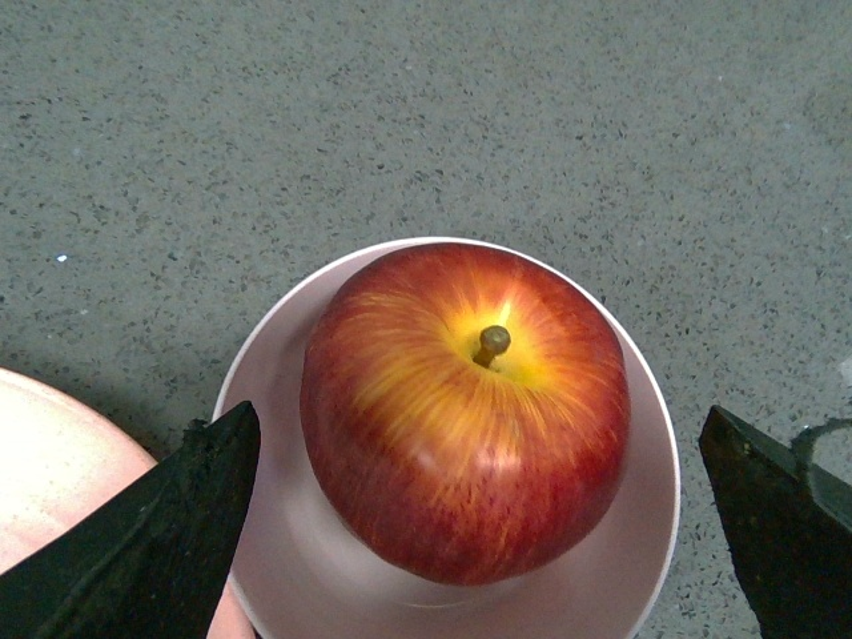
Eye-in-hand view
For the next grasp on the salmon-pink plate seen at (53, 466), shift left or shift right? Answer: Easy: left.
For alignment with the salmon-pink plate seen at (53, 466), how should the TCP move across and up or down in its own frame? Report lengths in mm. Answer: It's 110 mm left and 36 mm down.
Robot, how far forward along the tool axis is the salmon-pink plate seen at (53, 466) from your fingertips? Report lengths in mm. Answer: Around 25 mm forward.
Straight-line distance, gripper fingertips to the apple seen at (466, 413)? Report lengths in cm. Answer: 0.6 cm away.
